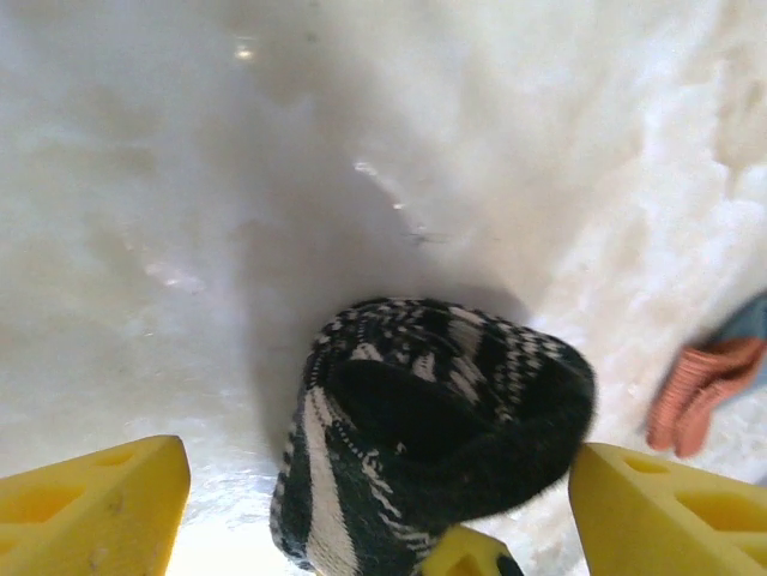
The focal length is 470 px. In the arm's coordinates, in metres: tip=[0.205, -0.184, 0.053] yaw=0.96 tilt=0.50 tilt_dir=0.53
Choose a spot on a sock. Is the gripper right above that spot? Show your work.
Sock: at (432, 420)
Going straight down, the gripper lands at: (317, 351)
Error right in the image ≈ 0.010 m
Error up in the image ≈ 0.010 m (measured parallel to the ground, though from here the point appears below the landing spot)
Image right, in the arm's axes = (cos(yaw), sin(yaw)) = (cos(0.96), sin(0.96)) = (0.574, 0.819)
Image up, in the arm's axes = (-sin(yaw), cos(yaw)) = (-0.819, 0.574)
Move = error right × image right + error up × image up = 0.010 × (0.574, 0.819) + 0.010 × (-0.819, 0.574) = (-0.002, 0.014) m
Goal = tip + move = (0.205, -0.184) + (-0.002, 0.014) = (0.203, -0.170) m
Distance to move = √((-0.002)² + 0.014²) = 0.014 m
Lined up (within 0.02 m)? 0.014 < 0.02, so yes
